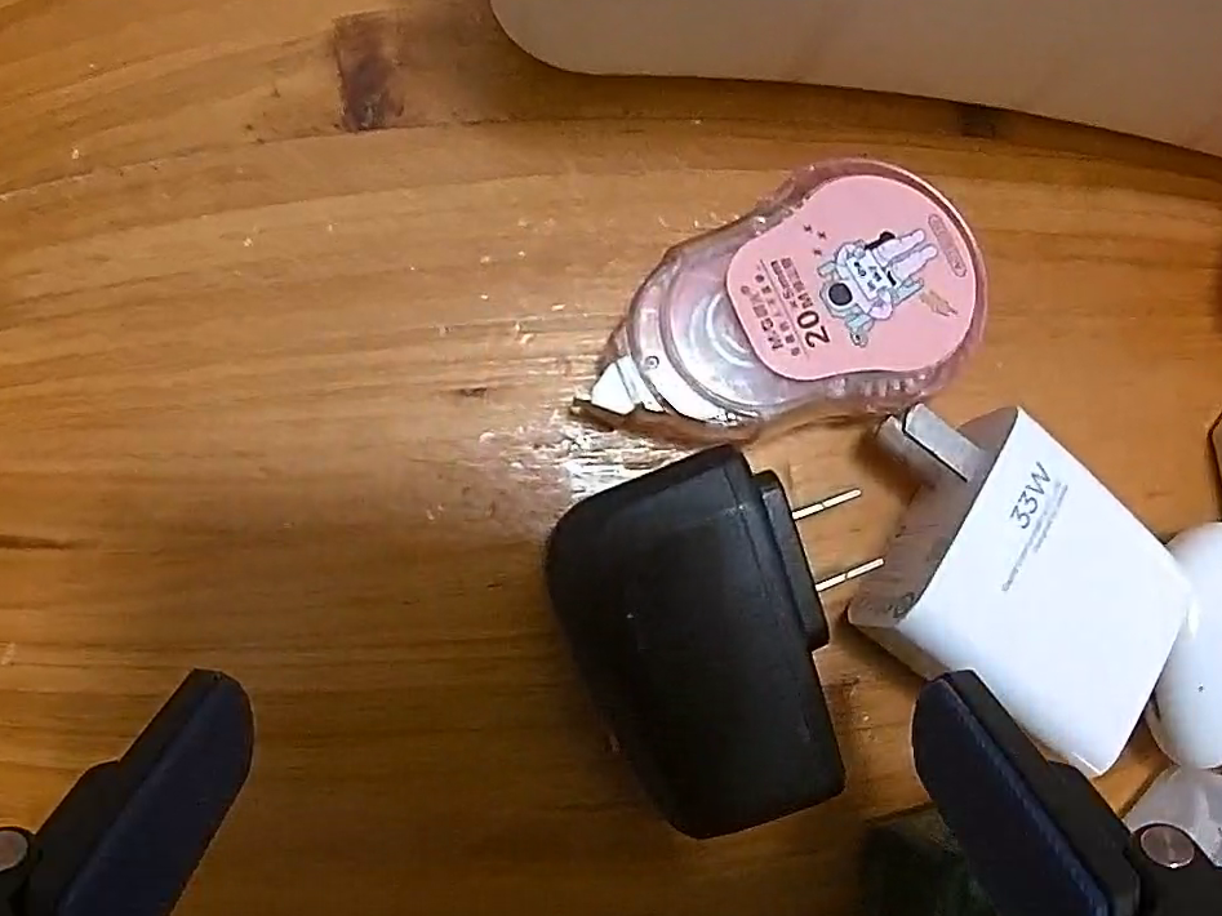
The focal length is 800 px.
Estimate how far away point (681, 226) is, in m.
0.14
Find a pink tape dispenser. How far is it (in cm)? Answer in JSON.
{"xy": [813, 312], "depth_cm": 12.3}
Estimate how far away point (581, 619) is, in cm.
11.2
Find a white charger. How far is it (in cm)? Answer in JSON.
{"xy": [1026, 583], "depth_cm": 10.9}
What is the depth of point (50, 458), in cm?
12.7
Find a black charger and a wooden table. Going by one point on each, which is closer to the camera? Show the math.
Black charger: at (691, 635), depth ≈ 10.7 cm
Wooden table: at (123, 235), depth ≈ 13.4 cm
Compare the depths: 10.7 < 13.4
Closer to the camera: black charger
